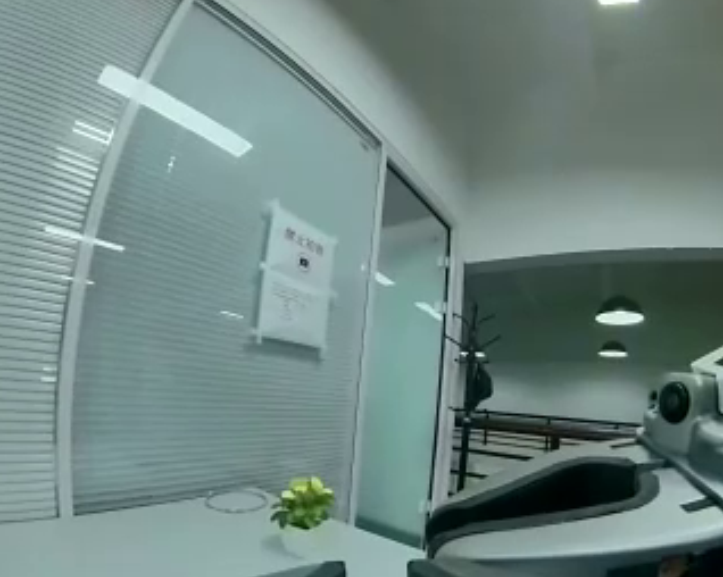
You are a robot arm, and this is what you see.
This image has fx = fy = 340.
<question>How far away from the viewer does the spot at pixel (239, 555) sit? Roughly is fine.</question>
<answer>about 49 cm</answer>
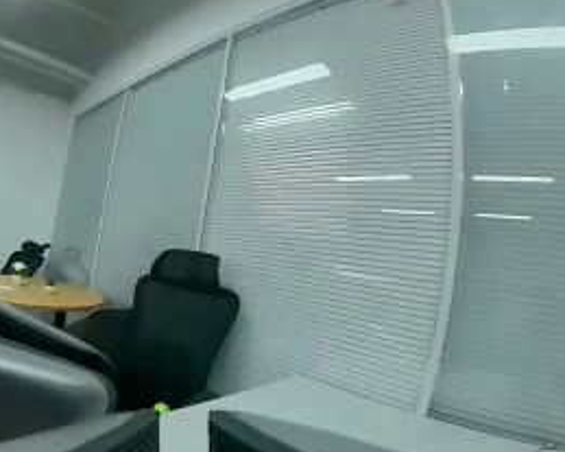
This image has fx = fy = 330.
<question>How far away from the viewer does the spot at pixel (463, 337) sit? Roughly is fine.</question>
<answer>about 95 cm</answer>
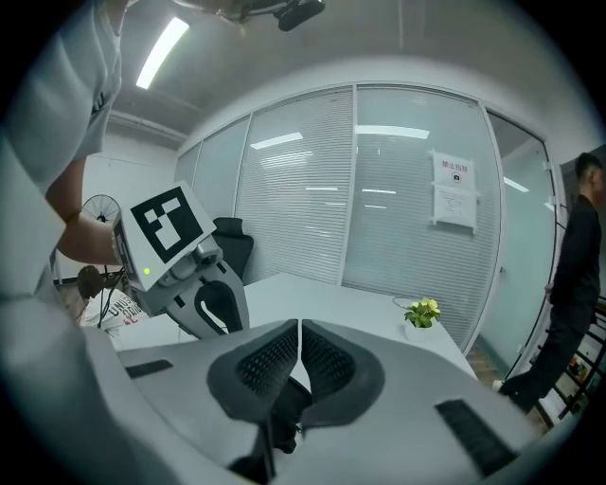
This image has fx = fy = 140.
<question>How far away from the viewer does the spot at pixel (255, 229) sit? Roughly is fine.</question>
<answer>about 121 cm</answer>
